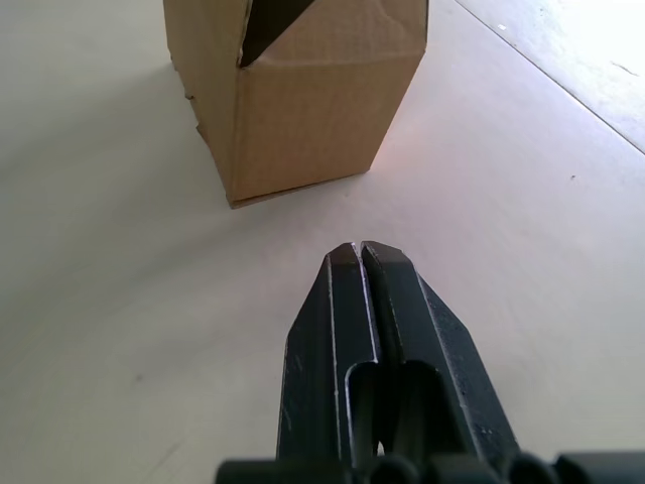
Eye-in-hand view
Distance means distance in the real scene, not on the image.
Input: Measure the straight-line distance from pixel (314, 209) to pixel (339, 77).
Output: 5.6 cm
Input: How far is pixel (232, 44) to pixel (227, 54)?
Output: 0.7 cm
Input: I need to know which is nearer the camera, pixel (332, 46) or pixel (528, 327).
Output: pixel (332, 46)
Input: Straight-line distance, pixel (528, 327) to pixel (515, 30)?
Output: 20.9 cm
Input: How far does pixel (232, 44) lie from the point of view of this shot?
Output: 11.2 cm
